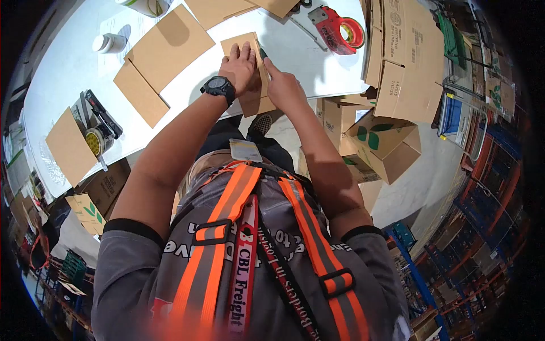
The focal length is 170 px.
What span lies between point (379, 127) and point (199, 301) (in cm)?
97.8

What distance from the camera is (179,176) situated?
0.246 meters

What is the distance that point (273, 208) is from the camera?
25.3 cm

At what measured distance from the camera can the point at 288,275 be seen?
16.1 centimetres

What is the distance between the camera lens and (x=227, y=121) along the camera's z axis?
0.733m

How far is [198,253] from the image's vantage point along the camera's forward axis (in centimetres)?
15.3

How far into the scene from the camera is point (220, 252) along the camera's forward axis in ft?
0.496

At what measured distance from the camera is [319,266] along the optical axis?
0.179 m

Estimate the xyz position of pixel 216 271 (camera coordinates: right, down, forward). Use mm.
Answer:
(-47, 90, 135)

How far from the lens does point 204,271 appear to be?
0.135 m

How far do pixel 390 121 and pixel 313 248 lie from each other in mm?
852

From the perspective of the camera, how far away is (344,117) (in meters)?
0.843

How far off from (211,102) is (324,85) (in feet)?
1.090

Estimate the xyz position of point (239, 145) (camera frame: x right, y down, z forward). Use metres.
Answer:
(-0.071, -0.064, 0.411)

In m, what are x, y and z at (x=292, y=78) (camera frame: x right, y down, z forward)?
(0.047, -0.184, 0.304)
